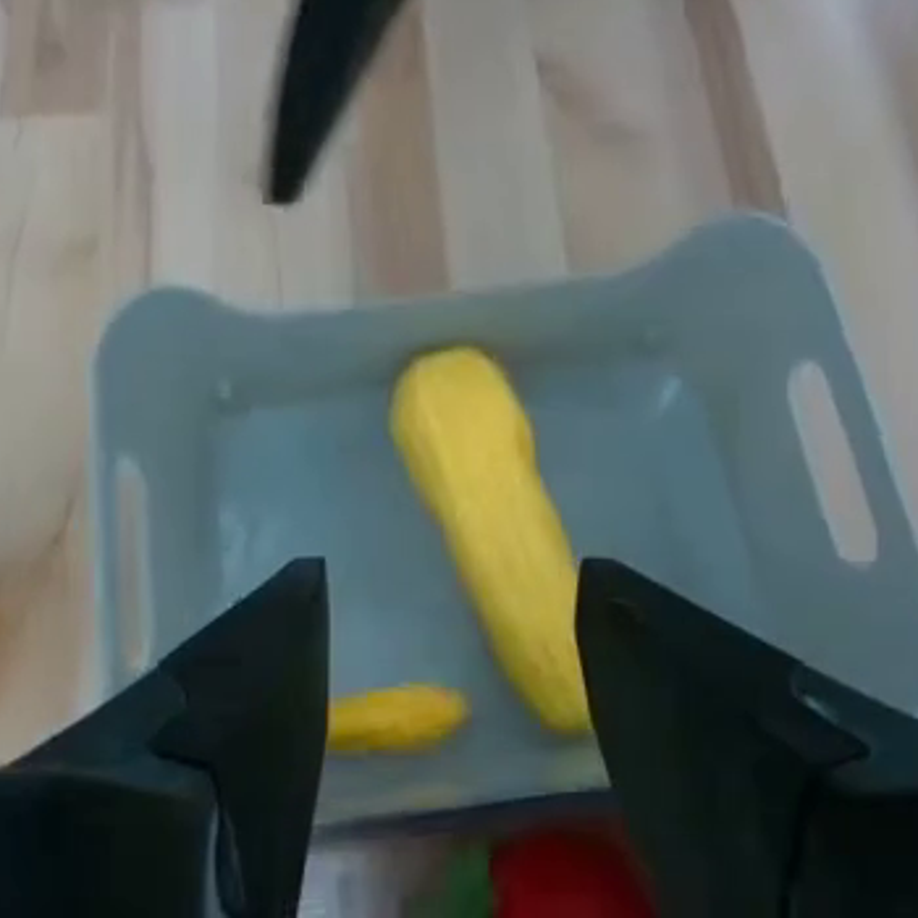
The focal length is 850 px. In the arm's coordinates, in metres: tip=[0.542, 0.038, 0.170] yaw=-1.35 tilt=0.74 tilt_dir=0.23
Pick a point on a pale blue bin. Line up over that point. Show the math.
Pale blue bin: pixel (722, 318)
Where the gripper would land: (423, 713)
Gap right in the picture ≈ 0.096 m
Gap up in the picture ≈ 0.116 m
Picture right, in the arm's axes = (cos(yaw), sin(yaw)) = (cos(-1.35), sin(-1.35)) = (0.219, -0.976)
Picture up, in the arm's axes = (-sin(yaw), cos(yaw)) = (0.976, 0.219)
Move = gap right · picture right + gap up · picture up = 0.096 · (0.219, -0.976) + 0.116 · (0.976, 0.219) = (0.134, -0.068) m
New position = tip + move = (0.542, 0.038) + (0.134, -0.068) = (0.676, -0.030) m
Length of the move = √(0.134² + (-0.068)²) = 0.150 m
Already lined up (within 0.02 m)? 0.150 ≥ 0.02, so no
